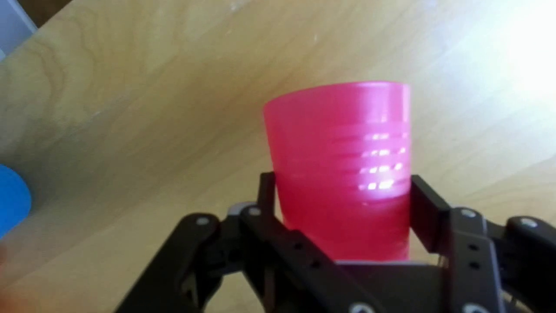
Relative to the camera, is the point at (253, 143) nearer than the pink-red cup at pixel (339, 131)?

no

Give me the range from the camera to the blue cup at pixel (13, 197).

9.7 inches

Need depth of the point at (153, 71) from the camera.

9.1 inches

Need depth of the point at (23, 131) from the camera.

9.9 inches

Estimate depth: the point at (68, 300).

11.9 inches

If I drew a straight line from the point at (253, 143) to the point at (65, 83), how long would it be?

5.8 inches

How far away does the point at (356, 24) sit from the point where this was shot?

8.3 inches

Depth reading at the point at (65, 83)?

9.4 inches

